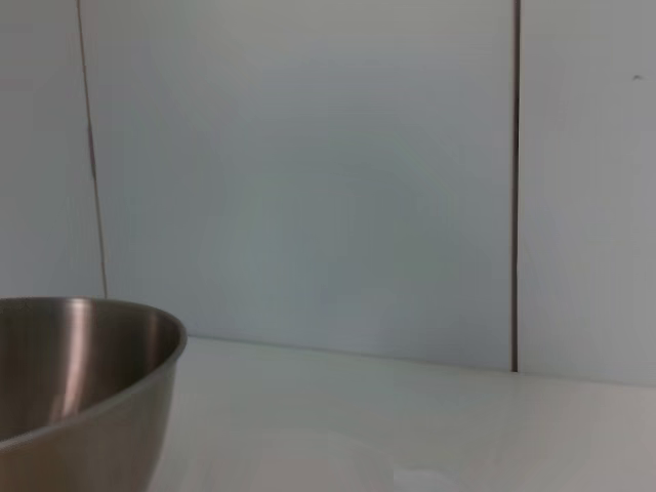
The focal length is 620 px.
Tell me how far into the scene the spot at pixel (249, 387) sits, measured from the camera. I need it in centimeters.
Close to 45.9 cm.

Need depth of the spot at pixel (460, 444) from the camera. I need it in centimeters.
I'd say 36.2 cm.

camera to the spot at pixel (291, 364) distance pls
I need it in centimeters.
Somewhere near 51.0 cm.

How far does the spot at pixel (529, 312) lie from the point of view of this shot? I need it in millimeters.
About 461 mm from the camera.

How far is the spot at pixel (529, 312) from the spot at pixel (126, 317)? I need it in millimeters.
Just about 287 mm.

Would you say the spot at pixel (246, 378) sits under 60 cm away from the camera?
Yes.

